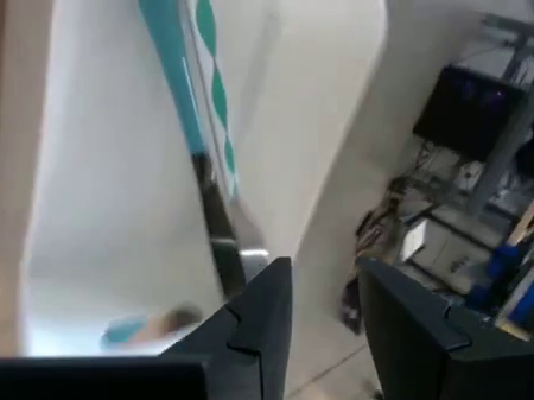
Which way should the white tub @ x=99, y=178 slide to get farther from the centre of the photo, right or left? Left.
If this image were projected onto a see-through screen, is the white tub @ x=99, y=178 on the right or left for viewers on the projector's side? Left.
